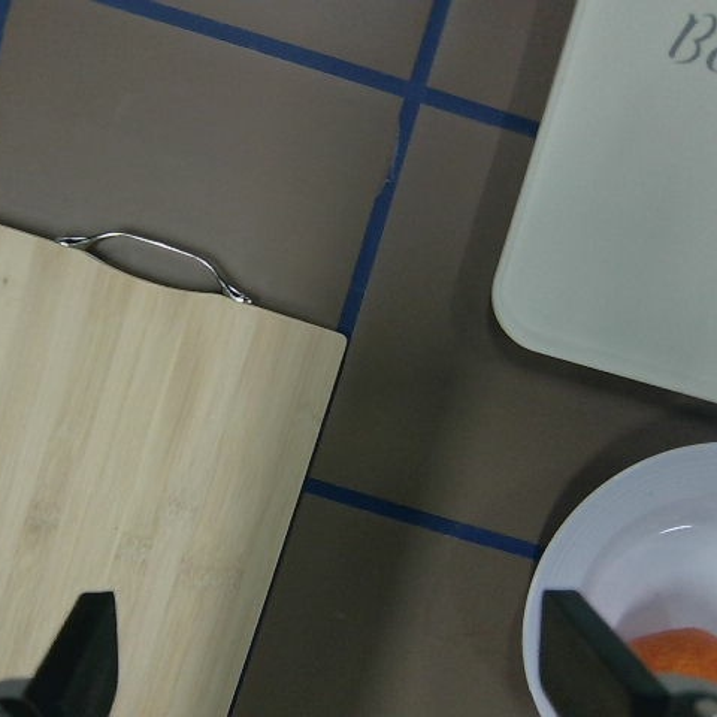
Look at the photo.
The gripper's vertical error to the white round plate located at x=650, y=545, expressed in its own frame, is 8.2 cm down.
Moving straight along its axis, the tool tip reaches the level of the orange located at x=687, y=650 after 23.5 cm.
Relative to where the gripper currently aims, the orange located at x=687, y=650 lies 23.7 cm to the right and 14.1 cm down.
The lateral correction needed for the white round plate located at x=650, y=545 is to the right.
